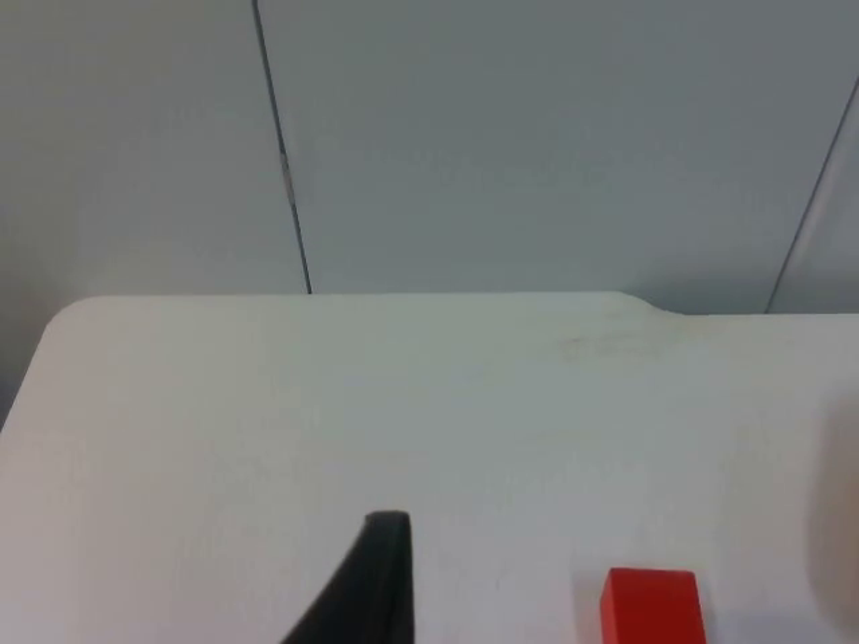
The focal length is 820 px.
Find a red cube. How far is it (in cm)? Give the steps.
Position in the image: (648, 607)
Edges: (600, 606), (699, 606)
Apparent span = 699 − 600 = 99 px
Physical span ≈ 5.8 cm
Depth = focal length × physical span ÷ apparent span = 820 × 5.8 ÷ 99 = 48.0 cm
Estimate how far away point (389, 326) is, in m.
0.693
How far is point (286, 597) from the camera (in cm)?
52.7
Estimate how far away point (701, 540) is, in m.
0.555
